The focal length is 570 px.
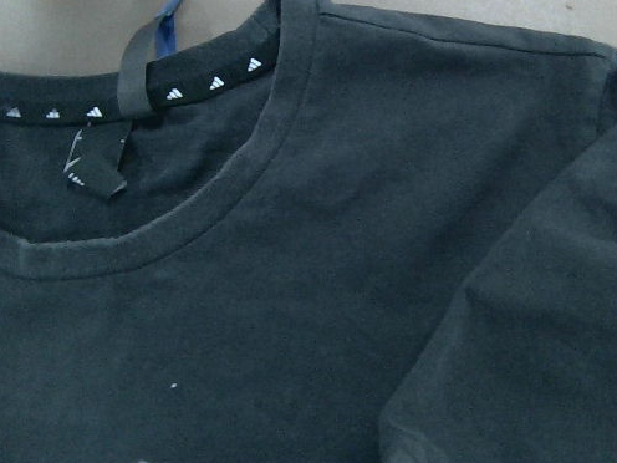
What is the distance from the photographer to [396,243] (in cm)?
23.7

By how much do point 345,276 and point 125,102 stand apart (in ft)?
0.396

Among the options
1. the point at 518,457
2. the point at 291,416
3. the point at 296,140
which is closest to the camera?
the point at 518,457

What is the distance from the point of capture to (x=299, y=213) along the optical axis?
24.4 centimetres

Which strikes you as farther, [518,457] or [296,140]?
[296,140]

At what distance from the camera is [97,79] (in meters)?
0.264

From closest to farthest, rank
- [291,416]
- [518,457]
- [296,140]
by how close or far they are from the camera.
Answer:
[518,457], [291,416], [296,140]

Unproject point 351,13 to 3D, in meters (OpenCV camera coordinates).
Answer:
(0.019, -0.096, 0.248)

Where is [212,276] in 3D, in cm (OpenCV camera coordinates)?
(-4.0, 1.9, 24.2)

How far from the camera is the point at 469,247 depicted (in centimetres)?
23.0

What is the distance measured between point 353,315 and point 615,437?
10.4 centimetres

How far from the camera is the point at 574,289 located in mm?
211

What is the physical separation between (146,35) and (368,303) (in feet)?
0.501

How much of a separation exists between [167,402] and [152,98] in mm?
128

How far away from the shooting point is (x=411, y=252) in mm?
235

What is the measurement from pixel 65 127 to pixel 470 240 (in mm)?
187

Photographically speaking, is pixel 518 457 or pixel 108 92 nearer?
pixel 518 457

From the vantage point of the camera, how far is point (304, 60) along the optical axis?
248 mm

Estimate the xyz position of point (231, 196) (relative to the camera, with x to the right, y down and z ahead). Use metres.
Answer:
(-0.032, -0.015, 0.246)

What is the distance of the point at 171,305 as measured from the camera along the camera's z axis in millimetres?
242

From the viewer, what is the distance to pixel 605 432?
20.3cm

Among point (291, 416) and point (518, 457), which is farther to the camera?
point (291, 416)

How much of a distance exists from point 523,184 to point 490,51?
60 mm
